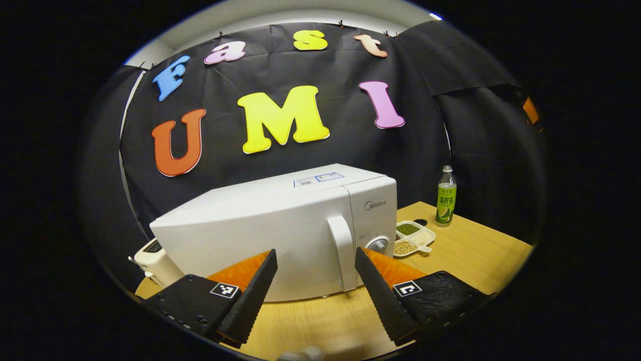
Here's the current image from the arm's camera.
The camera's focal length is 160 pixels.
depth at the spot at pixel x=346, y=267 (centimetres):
18.5
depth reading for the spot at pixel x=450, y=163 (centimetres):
64.3
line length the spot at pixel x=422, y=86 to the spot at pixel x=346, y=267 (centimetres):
97.3
